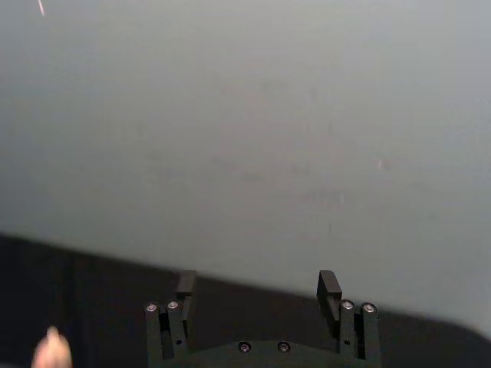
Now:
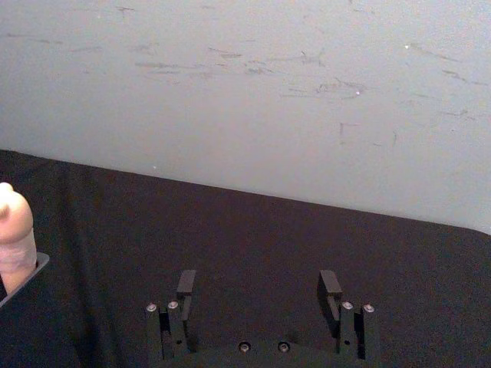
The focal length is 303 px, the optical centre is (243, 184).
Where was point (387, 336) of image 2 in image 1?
out of view
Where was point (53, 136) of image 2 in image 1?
[63, 226]
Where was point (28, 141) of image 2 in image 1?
[38, 229]
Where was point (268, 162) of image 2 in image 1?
[264, 256]
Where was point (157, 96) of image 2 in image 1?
[164, 195]
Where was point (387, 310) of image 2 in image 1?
out of view
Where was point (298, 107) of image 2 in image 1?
[290, 210]
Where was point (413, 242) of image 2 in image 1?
[402, 339]
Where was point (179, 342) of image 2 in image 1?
on the gripper
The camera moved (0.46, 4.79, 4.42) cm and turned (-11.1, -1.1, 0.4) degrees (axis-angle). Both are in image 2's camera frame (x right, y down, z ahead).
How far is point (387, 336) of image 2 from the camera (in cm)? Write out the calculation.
Same point in image 1: out of view, so can't triangulate
Estimated depth ~ 26.3 cm
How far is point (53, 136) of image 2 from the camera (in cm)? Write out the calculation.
Same point in image 1: (63, 226)
Lens distortion: small
Without the rotation = (63, 226) rotated by (11.1, 1.1, -0.4) degrees = (72, 168)
Disparity in y = 168 - 136 = 32 px
Pixels from centre = 168 - 184 = -16 px
Depth = (focal length * move down - pixels from centre * move ahead) / disparity = (303 * 4.79 - (-16) * 4.42) / 32 = (1451.37 - (-70.72)) / 32 = 1522.09 / 32 = 47.6 cm
